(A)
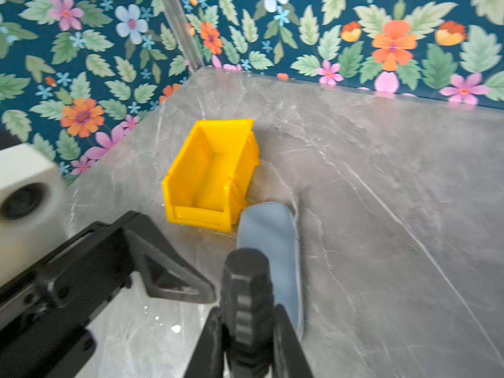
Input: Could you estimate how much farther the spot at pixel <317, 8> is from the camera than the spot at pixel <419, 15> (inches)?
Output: The spot at pixel <317, 8> is farther by 3.4 in.
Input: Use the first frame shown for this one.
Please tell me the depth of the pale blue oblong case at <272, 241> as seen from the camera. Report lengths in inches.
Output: Maybe 12.6 in.
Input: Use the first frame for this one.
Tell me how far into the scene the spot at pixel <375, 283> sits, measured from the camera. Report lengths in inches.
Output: Its depth is about 11.8 in.
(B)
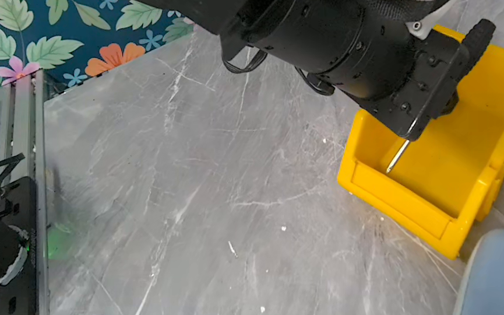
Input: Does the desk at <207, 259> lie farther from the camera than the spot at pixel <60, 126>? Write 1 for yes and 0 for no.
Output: 0
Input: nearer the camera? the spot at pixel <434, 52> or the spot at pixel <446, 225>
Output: The spot at pixel <434, 52>, it seems.
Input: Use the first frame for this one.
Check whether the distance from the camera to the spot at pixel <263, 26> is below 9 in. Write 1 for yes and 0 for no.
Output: 0
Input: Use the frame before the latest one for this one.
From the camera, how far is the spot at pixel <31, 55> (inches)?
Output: I'd say 19.7 in.
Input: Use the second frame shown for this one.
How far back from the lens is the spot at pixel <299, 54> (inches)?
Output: Its depth is about 7.7 in.
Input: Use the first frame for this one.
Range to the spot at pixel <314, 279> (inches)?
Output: Depth: 12.6 in.
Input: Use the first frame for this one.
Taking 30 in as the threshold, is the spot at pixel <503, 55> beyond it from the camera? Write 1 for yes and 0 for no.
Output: 0
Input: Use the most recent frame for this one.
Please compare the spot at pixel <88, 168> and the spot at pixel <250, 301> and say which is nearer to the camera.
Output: The closer one is the spot at pixel <250, 301>.
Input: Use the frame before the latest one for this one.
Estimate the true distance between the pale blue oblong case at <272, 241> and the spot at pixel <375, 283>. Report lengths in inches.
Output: It's about 5.0 in.
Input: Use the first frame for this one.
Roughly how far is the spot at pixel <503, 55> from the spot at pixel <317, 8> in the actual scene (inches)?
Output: I'd say 11.5 in.
